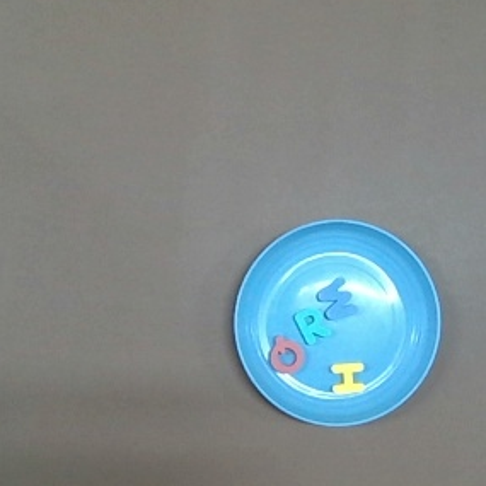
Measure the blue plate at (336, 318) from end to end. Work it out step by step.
True size ≈ 19.6 cm
Edges: (336, 220), (336, 425)
Size in pixels = 425 - 220 = 205 px
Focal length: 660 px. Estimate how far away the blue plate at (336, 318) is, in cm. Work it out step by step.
Distance = focal length × true size / size in pixels = 660 × 19.6 / 205 = 63.1 cm
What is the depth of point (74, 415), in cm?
65.0
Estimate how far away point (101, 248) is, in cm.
64.5
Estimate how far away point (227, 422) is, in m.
0.65
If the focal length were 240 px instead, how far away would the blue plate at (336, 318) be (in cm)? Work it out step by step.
Distance = focal length × true size / size in pixels = 240 × 19.6 / 205 = 22.9 cm
